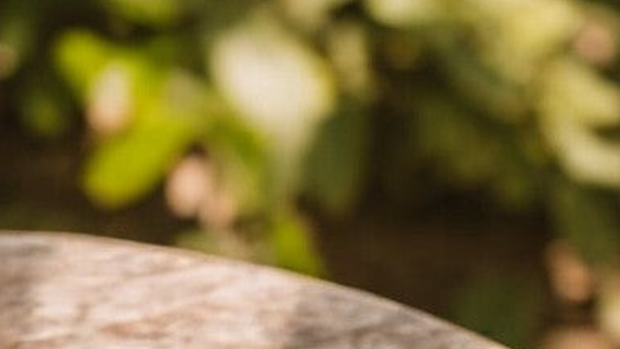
Which one is farther, camera-wise: point (575, 138) or point (408, 260)?
Answer:
point (408, 260)
Distance of point (560, 294) from the lens?
Answer:
approximately 82.9cm
Point (575, 138) is how far from the green leaf seen at (273, 83)?
Answer:
approximately 15.0cm
Determine whether the green leaf seen at (273, 83) is located at a distance greater than 100cm from the camera. (yes/no)
Answer:
no
Measure the straight-line distance from point (408, 260) to point (460, 163).
Answer:
approximately 9.0cm
How far does the camera sit from point (460, 163)?
Answer:
approximately 74.5cm
